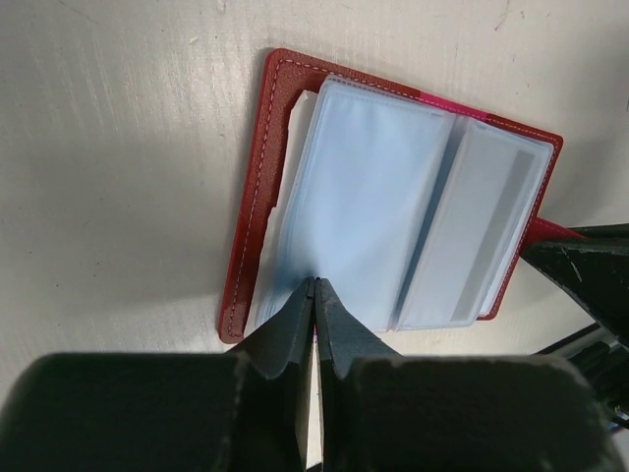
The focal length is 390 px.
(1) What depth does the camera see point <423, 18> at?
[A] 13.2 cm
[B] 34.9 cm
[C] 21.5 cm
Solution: A
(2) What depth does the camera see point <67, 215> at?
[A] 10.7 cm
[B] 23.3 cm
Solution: A
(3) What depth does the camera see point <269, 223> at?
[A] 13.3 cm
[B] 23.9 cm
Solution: A
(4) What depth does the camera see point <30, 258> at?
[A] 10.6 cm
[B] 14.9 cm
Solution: A
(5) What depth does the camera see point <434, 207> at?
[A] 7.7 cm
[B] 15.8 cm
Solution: B
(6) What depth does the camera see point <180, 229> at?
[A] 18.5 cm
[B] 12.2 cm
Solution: B
